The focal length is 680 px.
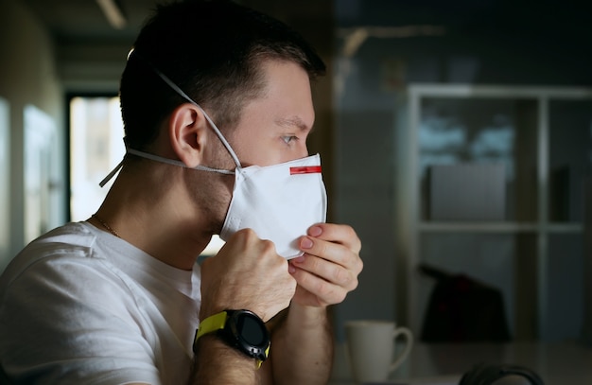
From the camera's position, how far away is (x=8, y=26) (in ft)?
11.0

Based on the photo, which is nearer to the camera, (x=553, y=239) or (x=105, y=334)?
(x=105, y=334)

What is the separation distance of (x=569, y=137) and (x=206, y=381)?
3.45m

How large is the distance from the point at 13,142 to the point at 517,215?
8.59 ft

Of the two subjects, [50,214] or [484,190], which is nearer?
[484,190]

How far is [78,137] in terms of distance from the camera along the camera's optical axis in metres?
4.15

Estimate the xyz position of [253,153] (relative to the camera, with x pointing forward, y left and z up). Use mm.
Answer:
(1000, 61, 57)

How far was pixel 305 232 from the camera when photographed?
1037mm

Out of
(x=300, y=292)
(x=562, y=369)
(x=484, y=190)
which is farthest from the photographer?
(x=484, y=190)

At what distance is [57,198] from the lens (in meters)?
3.96

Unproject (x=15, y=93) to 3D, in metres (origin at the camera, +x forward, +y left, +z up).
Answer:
(3.37, 1.38, 0.49)

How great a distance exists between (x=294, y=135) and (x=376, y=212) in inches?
108

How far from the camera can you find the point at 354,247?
1064mm

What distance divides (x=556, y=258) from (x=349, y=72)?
1532 millimetres

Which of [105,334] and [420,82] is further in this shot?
[420,82]

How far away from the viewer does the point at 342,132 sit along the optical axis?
12.1 feet

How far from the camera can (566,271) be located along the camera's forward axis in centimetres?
377

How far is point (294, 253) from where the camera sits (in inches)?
40.4

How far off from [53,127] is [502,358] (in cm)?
310

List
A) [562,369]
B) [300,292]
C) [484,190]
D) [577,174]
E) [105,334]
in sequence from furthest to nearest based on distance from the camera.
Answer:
[577,174], [484,190], [562,369], [300,292], [105,334]

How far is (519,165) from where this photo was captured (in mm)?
3721

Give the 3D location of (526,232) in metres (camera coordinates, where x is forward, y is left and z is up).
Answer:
(3.11, -1.05, -0.18)

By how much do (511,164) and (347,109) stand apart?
3.11 ft
